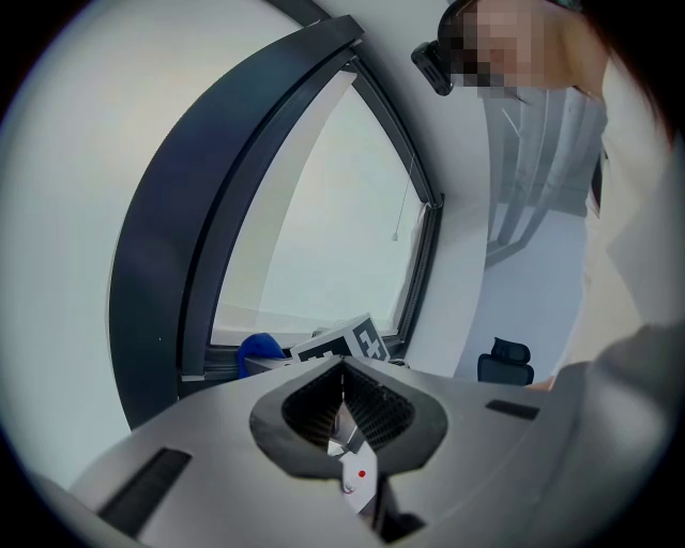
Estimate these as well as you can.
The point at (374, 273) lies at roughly 57.5 cm from the camera.
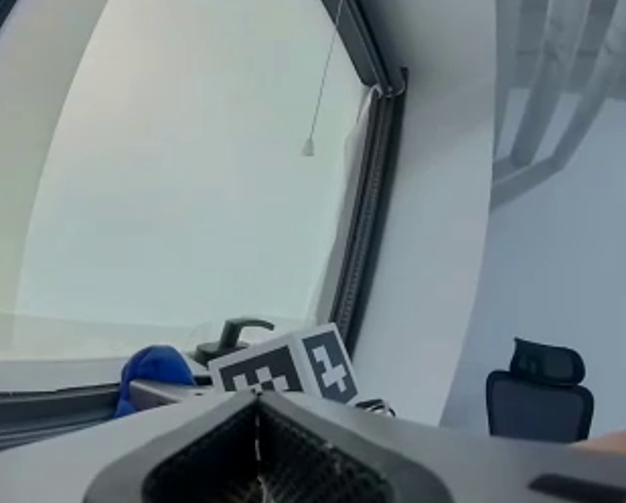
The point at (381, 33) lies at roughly 64.0 cm from the camera.
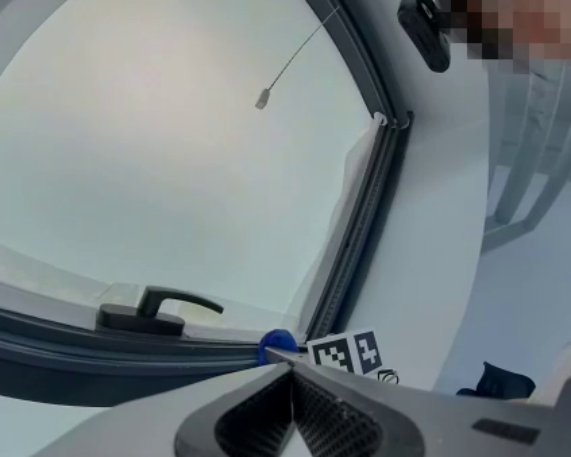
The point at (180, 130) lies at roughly 25.9 cm from the camera.
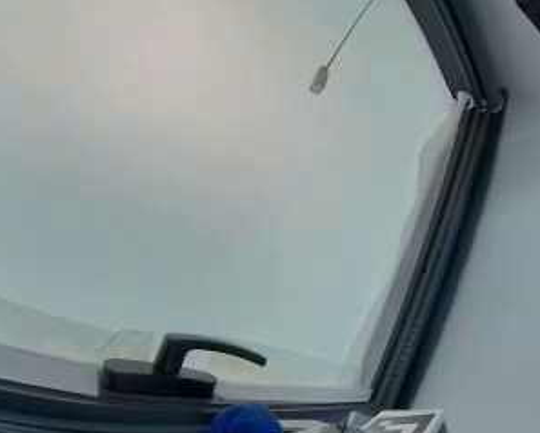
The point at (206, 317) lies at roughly 30.0 cm from the camera.
